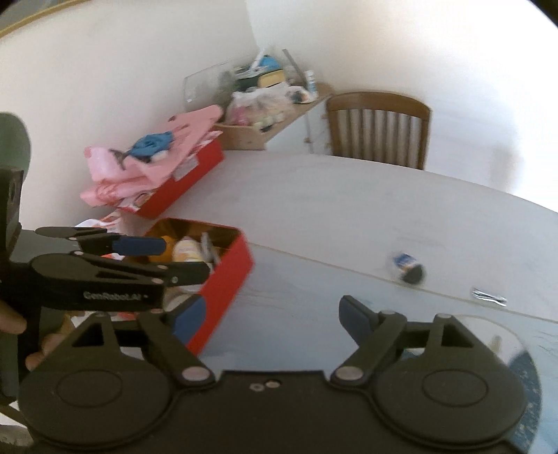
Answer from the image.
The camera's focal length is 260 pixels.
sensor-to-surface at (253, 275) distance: 14.7in
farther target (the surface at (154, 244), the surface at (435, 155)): The surface at (435, 155)
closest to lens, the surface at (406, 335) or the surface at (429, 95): The surface at (406, 335)
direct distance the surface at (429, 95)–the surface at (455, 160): 12.5in
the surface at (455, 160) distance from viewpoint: 36.4in
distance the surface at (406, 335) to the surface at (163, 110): 34.1in
